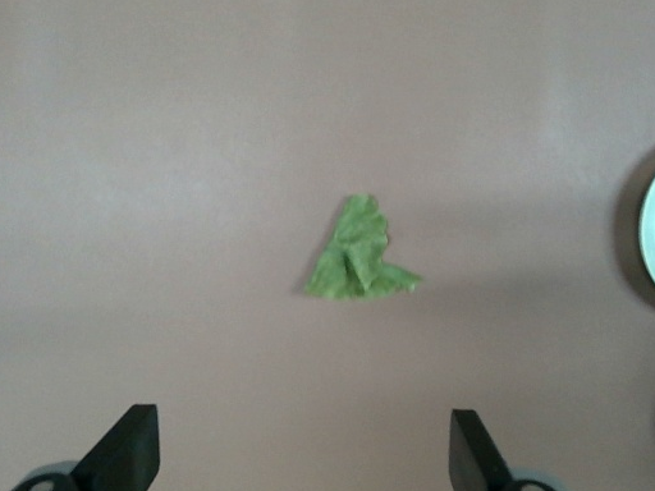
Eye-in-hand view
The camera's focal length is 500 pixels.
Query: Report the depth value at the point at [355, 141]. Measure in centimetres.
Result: Looks like 49.5 cm.
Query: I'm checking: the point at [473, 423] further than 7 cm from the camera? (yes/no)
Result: Yes
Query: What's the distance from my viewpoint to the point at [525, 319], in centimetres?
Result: 51.1 cm.
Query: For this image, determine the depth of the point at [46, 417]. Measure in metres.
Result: 0.519 m or so.
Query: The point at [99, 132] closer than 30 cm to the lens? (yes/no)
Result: No
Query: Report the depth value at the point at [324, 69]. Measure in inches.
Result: About 19.2 in.
